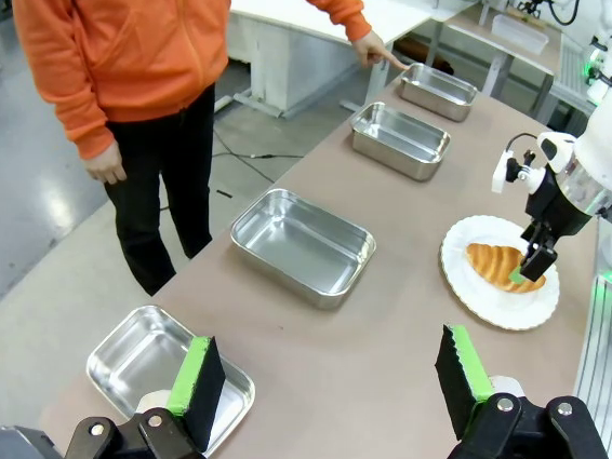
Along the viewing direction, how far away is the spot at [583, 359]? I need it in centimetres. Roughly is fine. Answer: 65 centimetres.
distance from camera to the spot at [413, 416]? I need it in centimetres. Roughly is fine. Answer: Depth: 44 centimetres.
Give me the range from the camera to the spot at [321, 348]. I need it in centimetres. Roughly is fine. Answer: About 49 centimetres from the camera.
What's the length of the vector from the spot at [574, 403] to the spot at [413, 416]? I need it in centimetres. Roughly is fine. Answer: roughly 40 centimetres
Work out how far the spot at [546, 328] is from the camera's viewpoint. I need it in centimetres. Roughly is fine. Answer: Maybe 53 centimetres.
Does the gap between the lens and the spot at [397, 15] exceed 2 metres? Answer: No.
